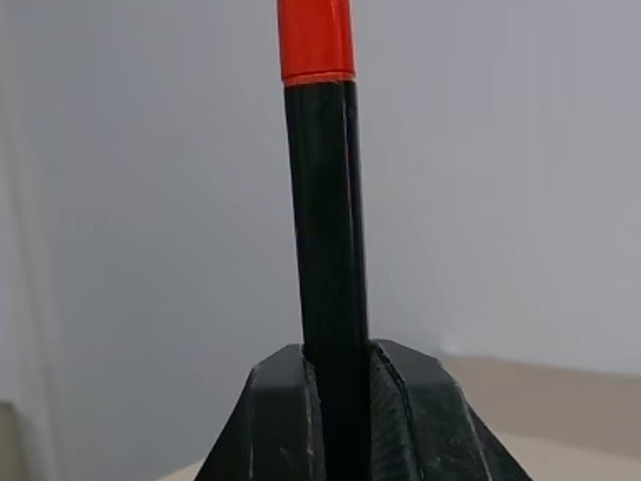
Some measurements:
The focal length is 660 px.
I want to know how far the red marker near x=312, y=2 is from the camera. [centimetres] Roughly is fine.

I'd estimate 9 cm.

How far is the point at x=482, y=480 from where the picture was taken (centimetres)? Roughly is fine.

It's roughly 6 cm from the lens.

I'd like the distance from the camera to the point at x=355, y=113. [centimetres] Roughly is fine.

10 cm.

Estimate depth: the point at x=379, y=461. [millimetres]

Approximately 79 mm.

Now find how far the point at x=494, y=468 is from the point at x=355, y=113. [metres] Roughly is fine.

That's roughly 0.05 m.

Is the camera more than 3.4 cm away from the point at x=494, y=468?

yep

